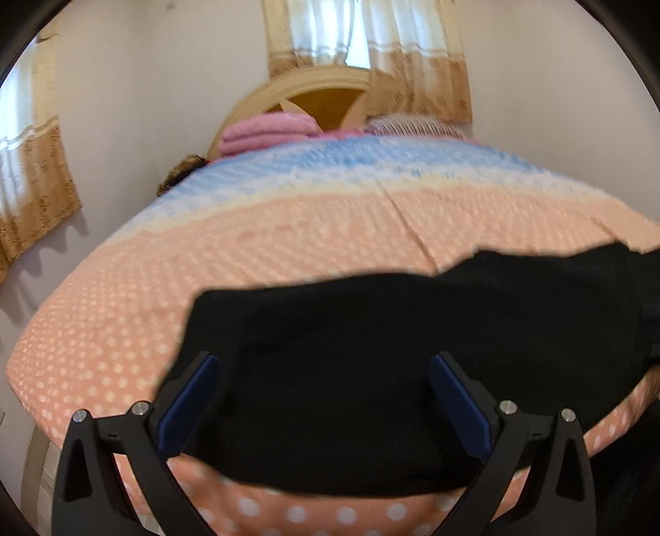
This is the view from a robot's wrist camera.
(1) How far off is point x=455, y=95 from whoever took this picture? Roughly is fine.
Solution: 136cm
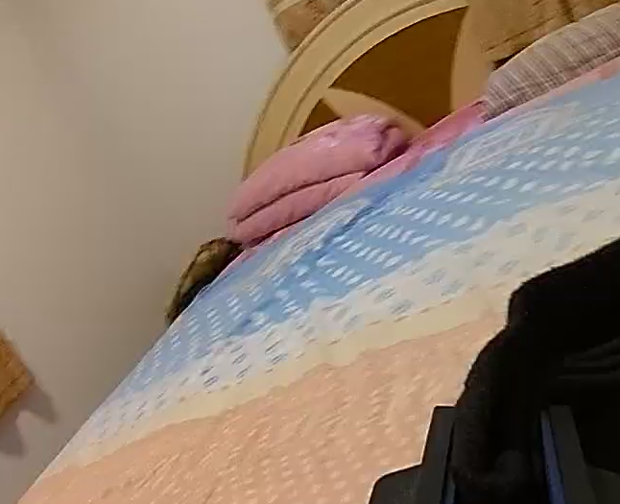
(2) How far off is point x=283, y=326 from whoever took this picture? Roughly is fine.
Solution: 90cm
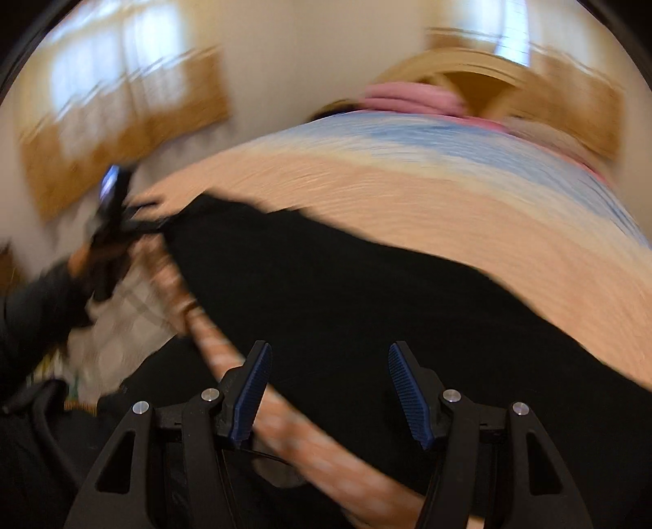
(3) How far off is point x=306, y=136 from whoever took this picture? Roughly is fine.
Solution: 80cm
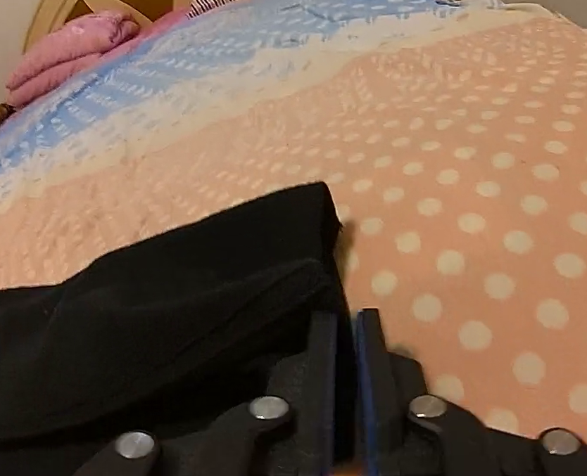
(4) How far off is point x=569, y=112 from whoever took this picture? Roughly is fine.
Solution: 19cm
